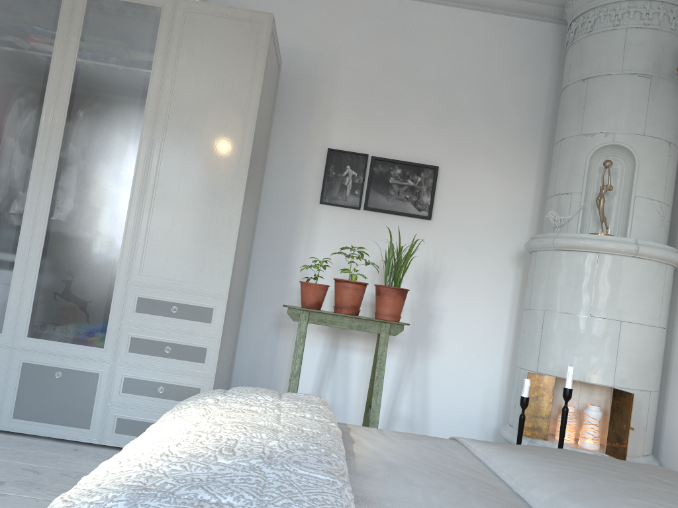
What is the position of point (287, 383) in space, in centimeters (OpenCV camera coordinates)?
(-31, 71, 351)

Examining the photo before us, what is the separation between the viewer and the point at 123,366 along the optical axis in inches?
108

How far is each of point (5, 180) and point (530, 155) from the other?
4.52 meters

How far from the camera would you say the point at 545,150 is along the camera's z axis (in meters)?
3.63

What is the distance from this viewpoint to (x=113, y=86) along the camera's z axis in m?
5.65

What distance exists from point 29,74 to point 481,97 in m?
4.50

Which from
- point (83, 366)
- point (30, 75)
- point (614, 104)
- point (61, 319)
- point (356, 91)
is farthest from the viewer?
point (30, 75)

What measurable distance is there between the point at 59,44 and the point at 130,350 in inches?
59.2

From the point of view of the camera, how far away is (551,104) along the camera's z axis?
3.64 meters

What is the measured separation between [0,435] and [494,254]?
2790 millimetres

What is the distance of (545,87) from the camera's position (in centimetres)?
365

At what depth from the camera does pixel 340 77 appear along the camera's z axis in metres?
3.61

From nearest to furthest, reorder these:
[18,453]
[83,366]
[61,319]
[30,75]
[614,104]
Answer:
[18,453]
[83,366]
[614,104]
[61,319]
[30,75]

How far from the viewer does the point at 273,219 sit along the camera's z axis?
3.56 m

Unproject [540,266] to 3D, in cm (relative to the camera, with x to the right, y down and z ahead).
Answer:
(106, 1, 307)

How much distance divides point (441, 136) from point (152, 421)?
2.31 meters

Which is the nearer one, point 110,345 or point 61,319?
point 110,345

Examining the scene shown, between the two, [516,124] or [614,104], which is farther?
[516,124]

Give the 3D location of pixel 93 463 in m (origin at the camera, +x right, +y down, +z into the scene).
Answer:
(-1.05, 0.85, 2.50)

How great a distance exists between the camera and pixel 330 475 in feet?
2.78

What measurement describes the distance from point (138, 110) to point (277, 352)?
336 cm

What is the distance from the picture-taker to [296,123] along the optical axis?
11.8 feet

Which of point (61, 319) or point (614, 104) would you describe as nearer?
point (614, 104)
